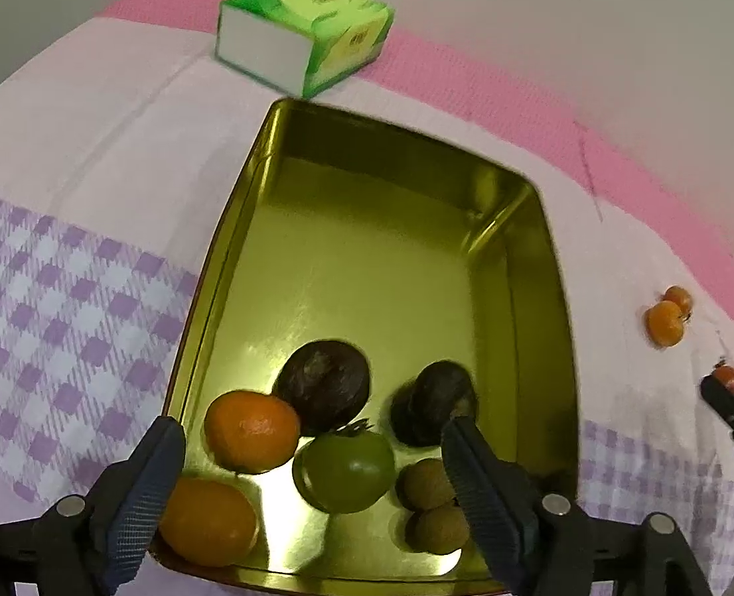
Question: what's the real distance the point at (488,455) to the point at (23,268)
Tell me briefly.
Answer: Looks like 228 mm.

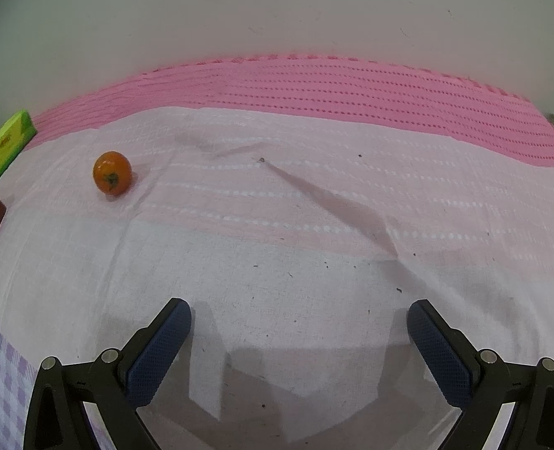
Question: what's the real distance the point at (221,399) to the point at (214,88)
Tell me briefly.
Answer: Looks like 270 mm.

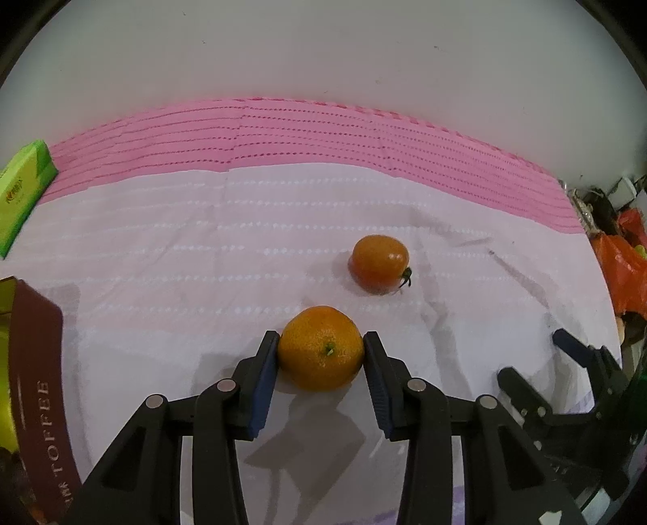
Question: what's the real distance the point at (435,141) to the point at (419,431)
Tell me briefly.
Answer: Looks like 315 mm.

